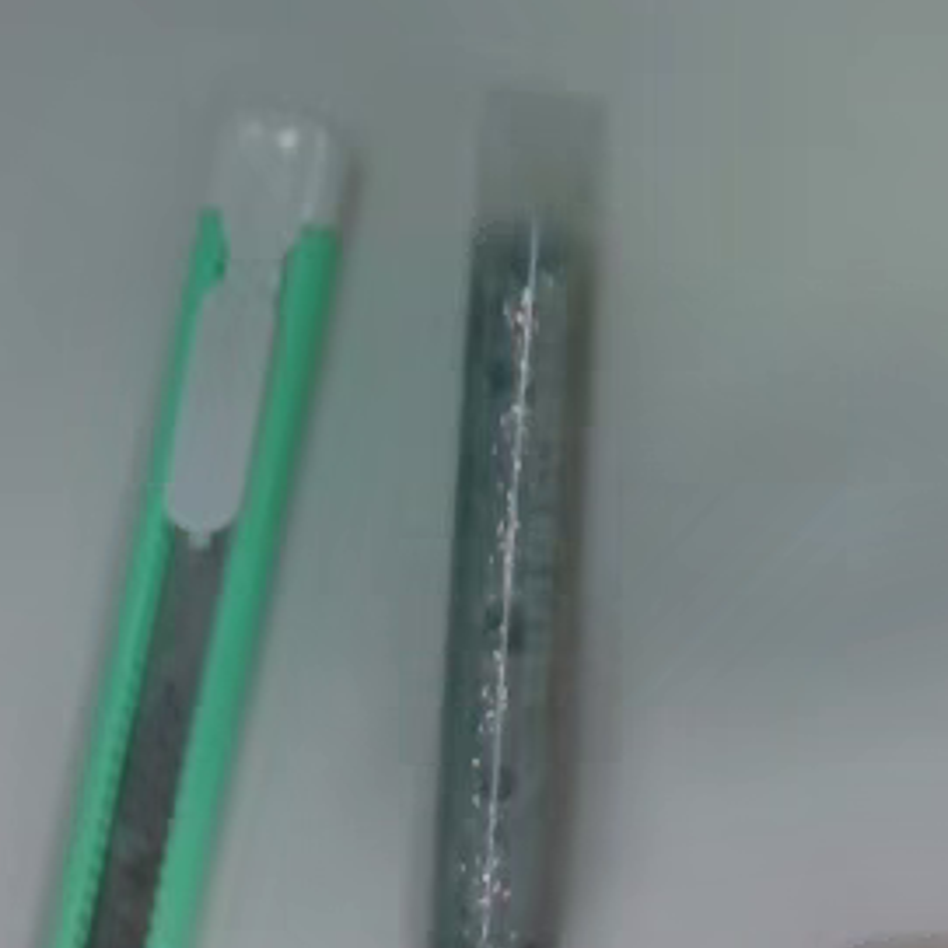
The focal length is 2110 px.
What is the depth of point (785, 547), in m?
0.240
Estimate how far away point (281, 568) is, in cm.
24.1
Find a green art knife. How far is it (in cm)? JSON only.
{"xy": [187, 655], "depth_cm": 23.5}
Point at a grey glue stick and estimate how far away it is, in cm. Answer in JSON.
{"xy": [508, 589], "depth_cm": 23.1}
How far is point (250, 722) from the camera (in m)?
0.238
